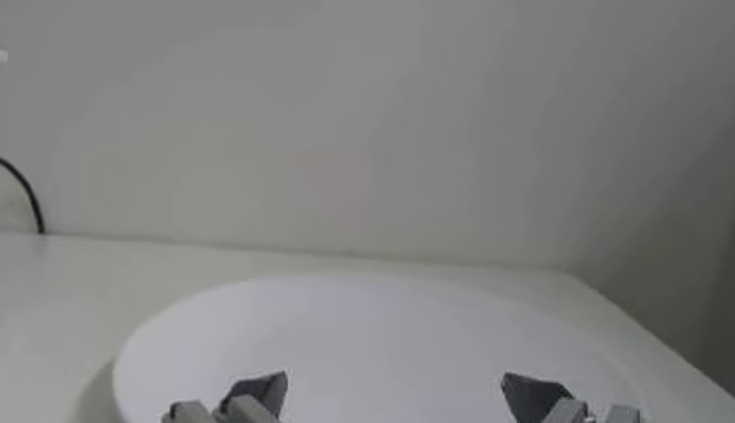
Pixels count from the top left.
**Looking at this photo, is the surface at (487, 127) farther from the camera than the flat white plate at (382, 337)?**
yes

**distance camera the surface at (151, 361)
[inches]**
approximately 12.9 inches

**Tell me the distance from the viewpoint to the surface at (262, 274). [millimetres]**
approximately 580 millimetres

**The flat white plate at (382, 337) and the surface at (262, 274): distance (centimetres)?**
approximately 19.2 centimetres

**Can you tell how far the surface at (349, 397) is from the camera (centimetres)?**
approximately 34.5 centimetres

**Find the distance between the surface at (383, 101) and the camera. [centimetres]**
approximately 64.5 centimetres

